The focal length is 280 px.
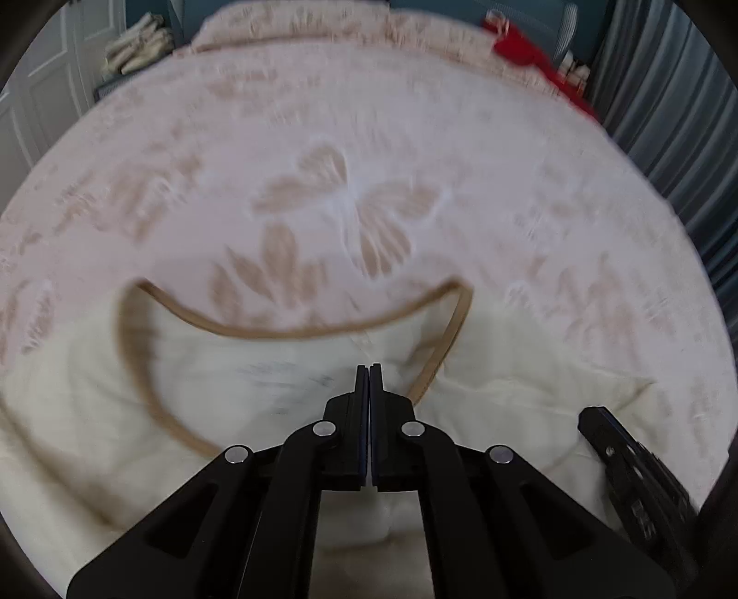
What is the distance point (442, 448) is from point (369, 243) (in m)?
0.14

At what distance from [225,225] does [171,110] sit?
1.027 feet

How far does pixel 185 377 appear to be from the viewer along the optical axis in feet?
0.40

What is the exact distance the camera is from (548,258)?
8.25 inches

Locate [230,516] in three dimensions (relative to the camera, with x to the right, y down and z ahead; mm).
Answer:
(-30, 47, 43)

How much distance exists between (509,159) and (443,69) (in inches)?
19.37

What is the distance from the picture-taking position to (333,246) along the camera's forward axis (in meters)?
0.18

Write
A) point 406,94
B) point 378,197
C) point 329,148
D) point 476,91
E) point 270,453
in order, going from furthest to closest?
1. point 476,91
2. point 406,94
3. point 329,148
4. point 378,197
5. point 270,453

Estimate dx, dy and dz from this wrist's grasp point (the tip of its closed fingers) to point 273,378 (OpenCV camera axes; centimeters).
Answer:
(-4.7, 0.4, 0.2)

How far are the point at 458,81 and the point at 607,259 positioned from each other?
53.3cm

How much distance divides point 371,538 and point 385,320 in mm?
116

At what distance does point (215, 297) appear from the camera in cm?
15.0

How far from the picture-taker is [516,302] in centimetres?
17.9

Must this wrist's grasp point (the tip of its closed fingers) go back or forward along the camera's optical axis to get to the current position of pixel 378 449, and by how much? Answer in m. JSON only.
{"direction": "back", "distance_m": 0.059}

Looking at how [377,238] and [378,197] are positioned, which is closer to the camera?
[377,238]

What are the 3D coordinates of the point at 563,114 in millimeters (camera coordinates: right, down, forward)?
(662, -633, 639)

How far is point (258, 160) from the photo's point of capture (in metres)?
0.22

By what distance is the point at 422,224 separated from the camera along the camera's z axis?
0.20 m

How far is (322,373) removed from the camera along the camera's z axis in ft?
0.45

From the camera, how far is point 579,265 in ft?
0.71

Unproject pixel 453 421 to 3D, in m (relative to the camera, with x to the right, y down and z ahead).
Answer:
(0.043, 0.062, 0.132)

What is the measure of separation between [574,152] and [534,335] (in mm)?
523

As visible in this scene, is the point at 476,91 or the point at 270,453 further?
the point at 476,91

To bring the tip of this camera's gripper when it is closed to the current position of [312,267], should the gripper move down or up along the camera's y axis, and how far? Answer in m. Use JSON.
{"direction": "up", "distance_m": 0.055}

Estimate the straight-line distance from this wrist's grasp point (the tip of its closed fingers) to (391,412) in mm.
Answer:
42

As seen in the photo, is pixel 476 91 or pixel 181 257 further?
pixel 476 91

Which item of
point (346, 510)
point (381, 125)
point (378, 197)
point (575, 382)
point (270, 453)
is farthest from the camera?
point (381, 125)
